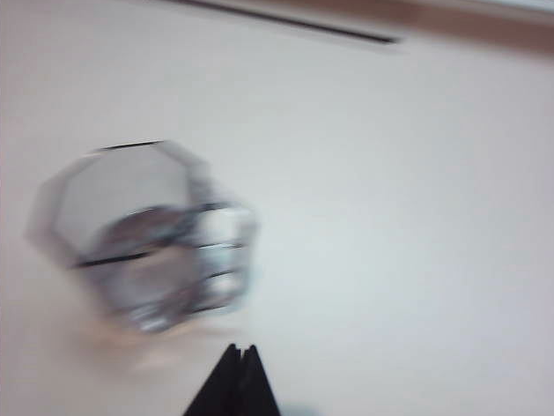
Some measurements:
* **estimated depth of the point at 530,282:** 29.1 cm.
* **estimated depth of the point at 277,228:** 31.9 cm.
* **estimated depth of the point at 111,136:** 38.6 cm.
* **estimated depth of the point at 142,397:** 24.2 cm.
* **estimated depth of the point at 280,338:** 26.5 cm.
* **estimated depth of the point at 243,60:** 46.3 cm.
